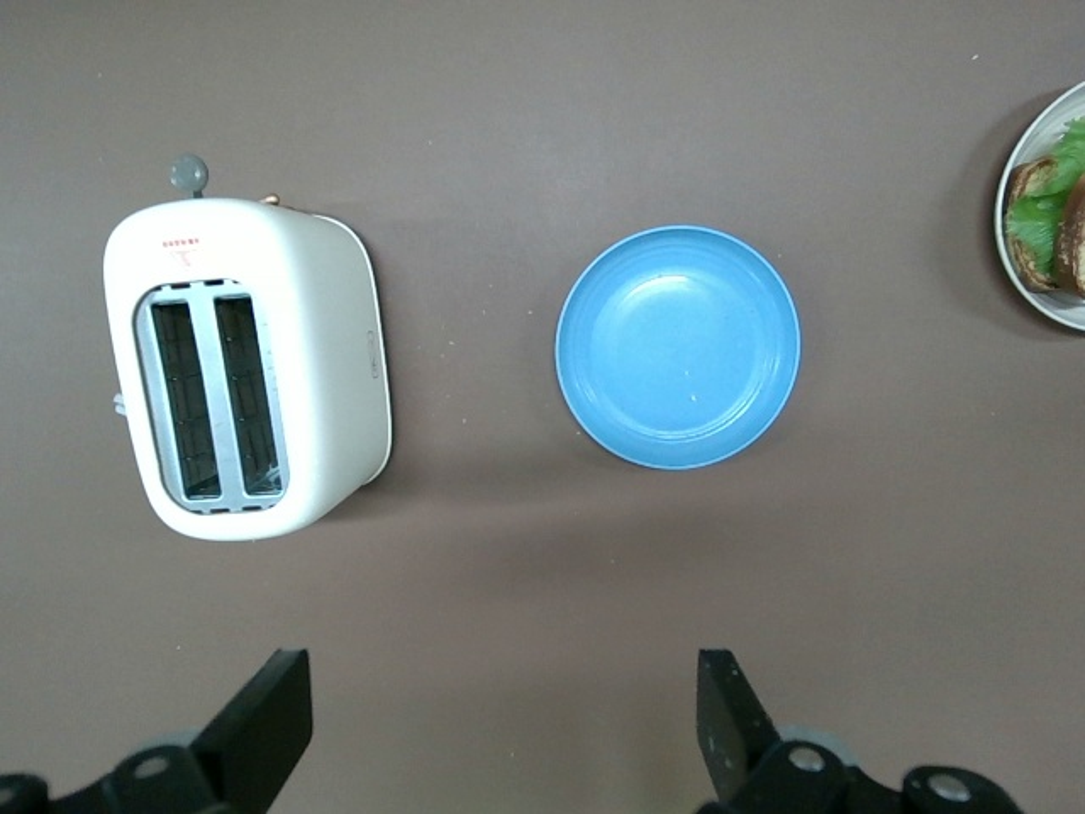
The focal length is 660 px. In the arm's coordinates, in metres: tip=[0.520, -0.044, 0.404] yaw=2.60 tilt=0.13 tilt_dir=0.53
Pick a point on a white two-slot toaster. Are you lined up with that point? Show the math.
White two-slot toaster: pixel (246, 372)
Going straight down, the gripper lands at: (564, 394)
Offset right in the image ≈ -0.205 m
Offset up in the image ≈ 0.039 m
Image right, in the arm's axes = (cos(yaw), sin(yaw)) = (cos(2.60), sin(2.60)) = (-0.857, 0.516)
Image up, in the arm's axes = (-sin(yaw), cos(yaw)) = (-0.516, -0.857)
Move = offset right × image right + offset up × image up = -0.205 × (-0.857, 0.516) + 0.039 × (-0.516, -0.857) = (0.156, -0.139) m
Goal = tip + move = (0.520, -0.044) + (0.156, -0.139) = (0.676, -0.183) m
Length of the move = √(0.156² + (-0.139)²) = 0.209 m
Lined up (within 0.02 m)? 0.209 ≥ 0.02, so no
